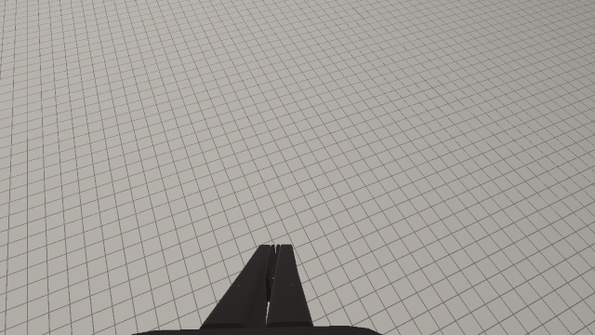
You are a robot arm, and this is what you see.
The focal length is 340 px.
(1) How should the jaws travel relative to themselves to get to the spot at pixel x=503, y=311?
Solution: Right: 0.139 m; down: 0.058 m; forward: 0.047 m.
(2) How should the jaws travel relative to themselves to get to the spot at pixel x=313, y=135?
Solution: Right: 0.025 m; up: 0.044 m; forward: 0.147 m.
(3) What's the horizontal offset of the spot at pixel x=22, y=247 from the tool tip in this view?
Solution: Left: 0.176 m.
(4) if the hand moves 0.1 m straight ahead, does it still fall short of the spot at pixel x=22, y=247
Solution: Nope.
